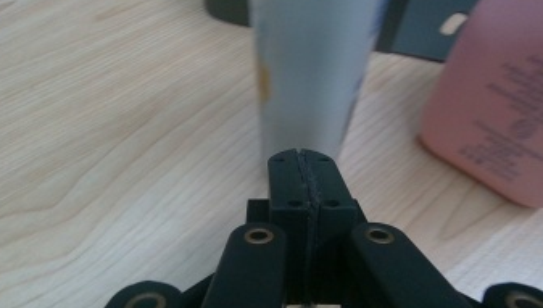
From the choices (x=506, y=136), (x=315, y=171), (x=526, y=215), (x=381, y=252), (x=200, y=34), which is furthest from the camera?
(x=200, y=34)

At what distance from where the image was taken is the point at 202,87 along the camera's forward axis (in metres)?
0.189

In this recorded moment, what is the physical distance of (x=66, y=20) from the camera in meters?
0.221

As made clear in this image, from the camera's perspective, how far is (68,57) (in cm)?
20.3

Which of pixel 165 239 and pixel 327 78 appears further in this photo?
pixel 165 239

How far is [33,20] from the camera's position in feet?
0.728

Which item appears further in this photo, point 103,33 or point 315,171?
point 103,33

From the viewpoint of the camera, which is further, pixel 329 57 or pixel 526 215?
pixel 526 215

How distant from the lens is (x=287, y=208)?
8.0 centimetres

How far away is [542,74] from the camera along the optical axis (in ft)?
0.352

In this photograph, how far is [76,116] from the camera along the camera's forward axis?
0.589ft

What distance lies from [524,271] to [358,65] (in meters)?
0.106

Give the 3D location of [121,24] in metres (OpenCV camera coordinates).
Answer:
(-0.093, -0.080, 0.217)

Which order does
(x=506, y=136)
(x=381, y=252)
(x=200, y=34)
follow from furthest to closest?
(x=200, y=34) > (x=506, y=136) > (x=381, y=252)

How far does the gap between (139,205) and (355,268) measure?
0.365ft

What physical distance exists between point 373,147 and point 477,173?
0.148ft

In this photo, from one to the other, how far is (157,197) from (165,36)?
0.107 m

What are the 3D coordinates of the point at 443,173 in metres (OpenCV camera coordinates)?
(0.079, 0.009, 0.160)

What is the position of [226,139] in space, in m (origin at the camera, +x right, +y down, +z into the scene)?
(-0.022, -0.007, 0.171)

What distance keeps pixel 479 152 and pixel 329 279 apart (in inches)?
3.77

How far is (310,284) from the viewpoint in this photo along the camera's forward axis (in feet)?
0.276

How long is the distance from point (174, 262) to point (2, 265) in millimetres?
71

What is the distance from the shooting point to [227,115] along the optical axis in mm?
179
